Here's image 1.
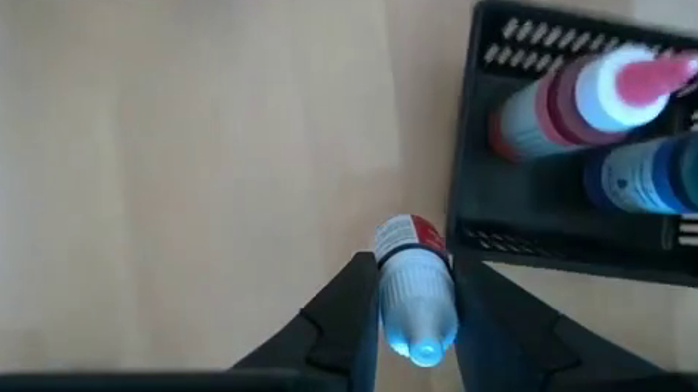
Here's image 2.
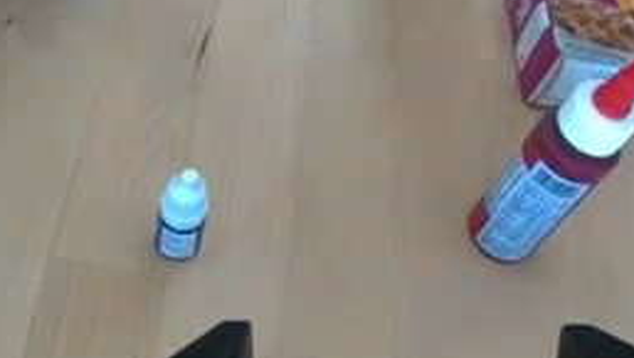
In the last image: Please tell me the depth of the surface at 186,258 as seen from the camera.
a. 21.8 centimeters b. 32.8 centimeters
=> b.
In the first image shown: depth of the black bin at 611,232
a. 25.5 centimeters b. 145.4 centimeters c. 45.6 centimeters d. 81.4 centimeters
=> a.
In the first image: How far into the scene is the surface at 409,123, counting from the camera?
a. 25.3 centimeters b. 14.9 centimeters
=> a.
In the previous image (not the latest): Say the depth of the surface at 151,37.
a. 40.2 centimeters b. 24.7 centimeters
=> b.
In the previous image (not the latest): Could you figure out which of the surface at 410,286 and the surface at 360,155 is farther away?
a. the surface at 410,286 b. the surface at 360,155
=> b.
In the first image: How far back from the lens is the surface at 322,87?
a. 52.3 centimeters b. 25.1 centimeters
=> b.
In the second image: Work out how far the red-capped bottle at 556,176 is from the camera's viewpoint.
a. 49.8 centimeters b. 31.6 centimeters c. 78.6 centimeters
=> b.
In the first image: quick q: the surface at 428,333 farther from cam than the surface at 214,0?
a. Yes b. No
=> b.
